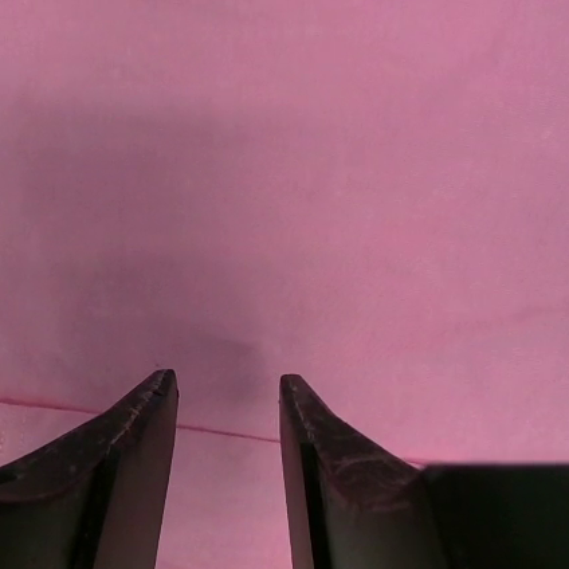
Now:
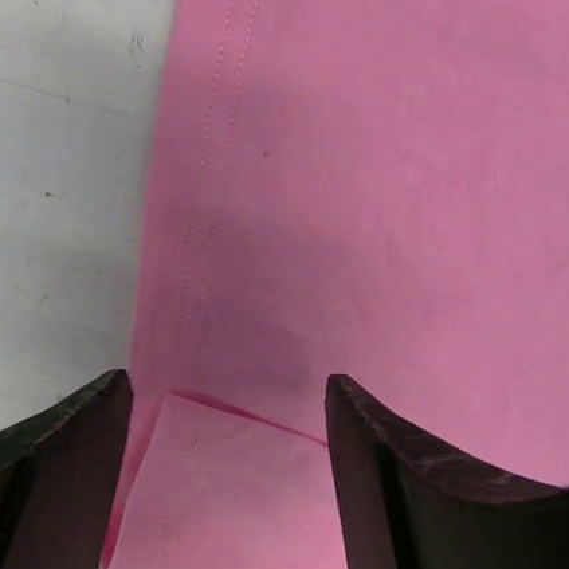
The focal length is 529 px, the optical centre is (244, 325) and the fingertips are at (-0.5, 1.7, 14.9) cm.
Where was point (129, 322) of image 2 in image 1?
out of view
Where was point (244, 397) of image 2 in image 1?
[47, 389]
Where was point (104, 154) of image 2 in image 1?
out of view
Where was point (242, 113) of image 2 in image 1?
out of view
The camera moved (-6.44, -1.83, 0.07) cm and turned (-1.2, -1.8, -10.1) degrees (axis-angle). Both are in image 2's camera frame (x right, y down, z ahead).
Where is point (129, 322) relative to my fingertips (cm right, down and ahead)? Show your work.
Match in image 1: out of view, so can't triangulate
Estimated depth: about 17.6 cm
Right of the camera = (x - centre x) * depth / focal length = (129 - 244) * 17.6 / 529 = -3.8 cm
Down from the camera = (y - centre y) * depth / focal length = (322 - 325) * 17.6 / 529 = -0.1 cm
Offset = (right, down, depth) - fingertips = (-3.8, -0.1, 17.6) - (-0.5, 1.7, 14.9) = (-3.3, -1.8, 2.7) cm
Would the fingertips close on that exact spot? no
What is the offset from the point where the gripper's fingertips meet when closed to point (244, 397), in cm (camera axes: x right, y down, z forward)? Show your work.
Match in image 1: (47, 389)
Lens distortion: small
Corrected for the turn = (47, 389) rotated by (1.2, 1.8, 10.1) degrees = (59, 344)
Parallax in x = 59 - 244 = -185 px
Pixels from centre = 59 - 244 = -185 px
Depth = (focal length * move right - pixels from centre * move ahead) / parallax = (529 * (-6.44) - (-185) * 0.07) / (-185) = (-3406.76 - (-12.95)) / (-185) = -3393.81 / (-185) = 18.3 cm
Right of the camera = (x - centre x) * depth / focal length = (244 - 244) * 18.3 / 529 = 0.0 cm
Down from the camera = (y - centre y) * depth / focal length = (397 - 325) * 18.3 / 529 = 2.5 cm
Offset = (right, down, depth) - fingertips = (0.0, 2.5, 18.3) - (-0.5, 1.7, 14.9) = (0.5, 0.8, 3.4) cm
Would the fingertips close on that exact spot? no
